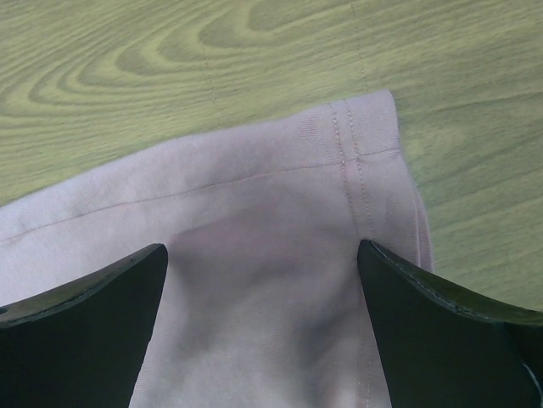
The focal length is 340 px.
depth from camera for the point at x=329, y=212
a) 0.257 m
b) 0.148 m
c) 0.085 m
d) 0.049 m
b

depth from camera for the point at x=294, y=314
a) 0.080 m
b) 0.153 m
b

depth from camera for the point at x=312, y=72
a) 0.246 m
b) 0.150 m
b

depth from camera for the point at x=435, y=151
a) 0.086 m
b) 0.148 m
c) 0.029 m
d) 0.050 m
b

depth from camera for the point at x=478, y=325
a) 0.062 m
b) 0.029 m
a

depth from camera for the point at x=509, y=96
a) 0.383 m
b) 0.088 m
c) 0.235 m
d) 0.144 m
d

